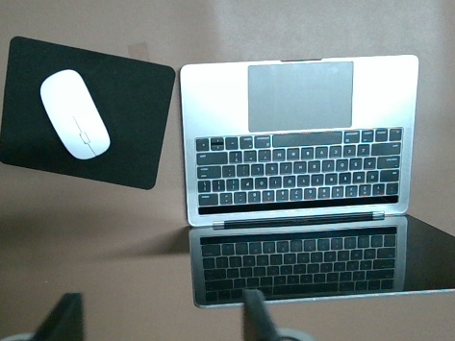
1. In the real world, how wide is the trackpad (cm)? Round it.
8
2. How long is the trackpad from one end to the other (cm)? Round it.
13
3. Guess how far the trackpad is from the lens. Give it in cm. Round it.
47
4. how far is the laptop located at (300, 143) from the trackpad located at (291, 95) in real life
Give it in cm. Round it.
6
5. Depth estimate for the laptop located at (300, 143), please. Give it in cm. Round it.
48
